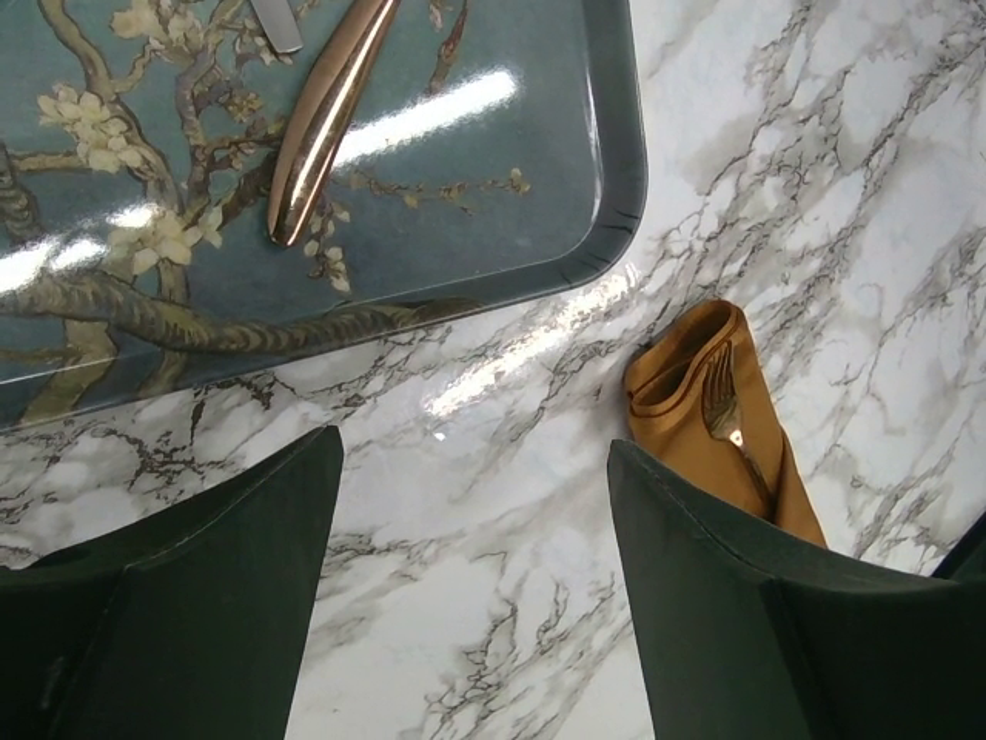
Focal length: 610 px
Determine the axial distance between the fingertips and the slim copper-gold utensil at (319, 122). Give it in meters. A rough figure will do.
Approximately 0.11 m.

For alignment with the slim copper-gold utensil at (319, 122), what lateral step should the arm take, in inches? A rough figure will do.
I'd say 2 in left.

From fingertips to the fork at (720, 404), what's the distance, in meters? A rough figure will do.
0.19 m from the fingertips.

